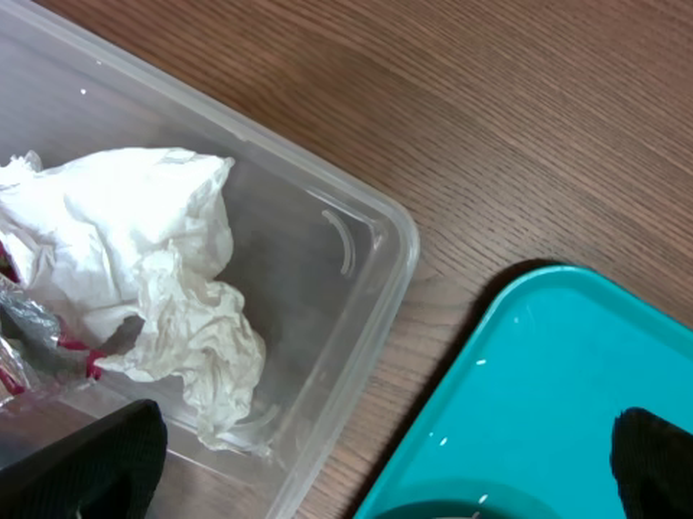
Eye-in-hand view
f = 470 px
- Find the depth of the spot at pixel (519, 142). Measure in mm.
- Around 273 mm
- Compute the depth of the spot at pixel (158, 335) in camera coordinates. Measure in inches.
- Around 10.1 in
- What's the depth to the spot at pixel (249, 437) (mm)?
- Around 290 mm
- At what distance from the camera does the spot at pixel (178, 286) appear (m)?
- Around 0.247 m
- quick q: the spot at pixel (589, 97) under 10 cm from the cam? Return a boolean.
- False
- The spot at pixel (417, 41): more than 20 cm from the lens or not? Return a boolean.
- True
